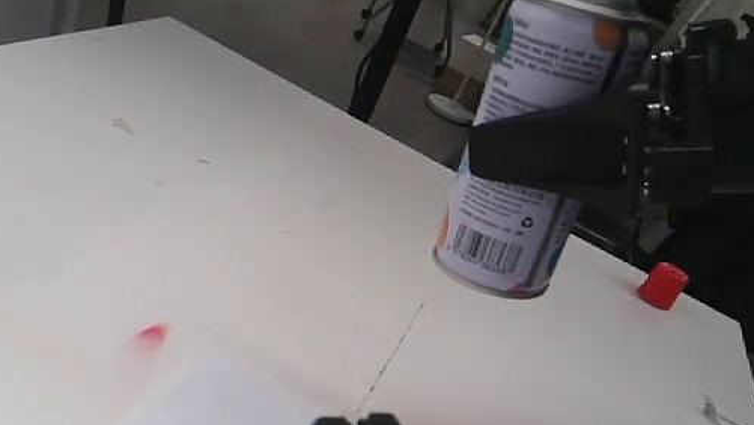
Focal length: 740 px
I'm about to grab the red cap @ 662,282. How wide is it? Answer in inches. 1.4 inches
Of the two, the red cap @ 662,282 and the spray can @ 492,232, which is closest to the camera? the spray can
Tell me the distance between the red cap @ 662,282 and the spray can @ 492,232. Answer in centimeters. 49.8 centimeters
